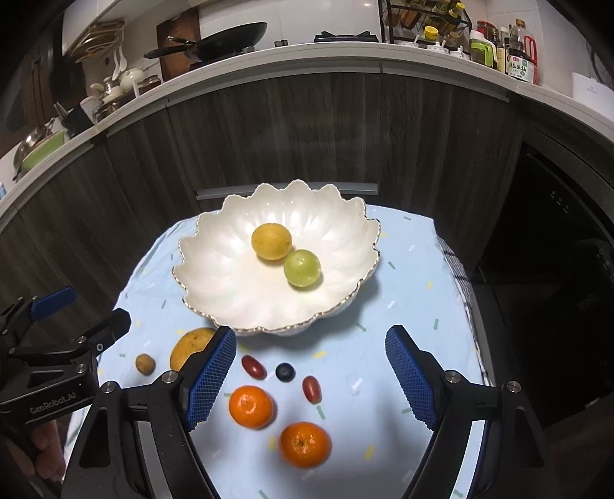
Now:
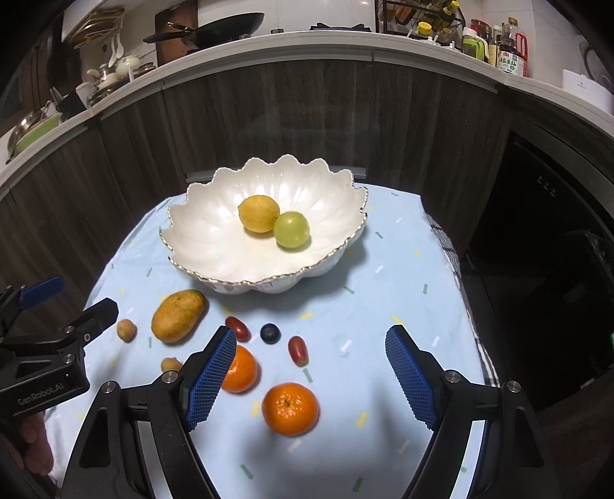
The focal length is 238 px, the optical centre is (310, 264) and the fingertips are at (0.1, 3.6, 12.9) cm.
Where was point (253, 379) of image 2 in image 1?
[269, 417]
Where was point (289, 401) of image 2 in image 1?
[303, 440]
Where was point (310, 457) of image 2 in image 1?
[322, 484]
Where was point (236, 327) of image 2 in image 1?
[252, 366]
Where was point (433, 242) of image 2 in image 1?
[446, 272]
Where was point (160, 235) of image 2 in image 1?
[173, 272]
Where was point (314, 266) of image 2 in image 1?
[327, 312]
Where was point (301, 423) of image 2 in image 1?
[314, 457]
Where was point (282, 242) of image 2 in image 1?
[294, 282]
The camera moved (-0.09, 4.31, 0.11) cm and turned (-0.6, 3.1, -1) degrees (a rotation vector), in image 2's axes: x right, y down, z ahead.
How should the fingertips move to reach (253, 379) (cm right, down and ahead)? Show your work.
Match in image 1: (269, 417)
Lens distortion: too large to triangulate
Depth by eye ≈ 19.3 cm
Right of the camera ≈ -5.1 cm
Down from the camera ≈ 10.4 cm
From the fingertips = (right, down, depth) - fingertips = (-5.1, 10.4, 19.3) - (0.1, 3.6, 12.9) = (-5.2, 6.8, 6.4) cm
Between the fingers? no
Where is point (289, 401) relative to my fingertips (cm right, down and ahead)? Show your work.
Match in image 1: (303, 440)
Lens distortion: too large to triangulate
Depth by eye ≈ 16.2 cm
Right of the camera ≈ -1.6 cm
Down from the camera ≈ 10.6 cm
From the fingertips = (right, down, depth) - fingertips = (-1.6, 10.6, 16.2) - (0.1, 3.6, 12.9) = (-1.7, 7.0, 3.3) cm
Between the fingers? no
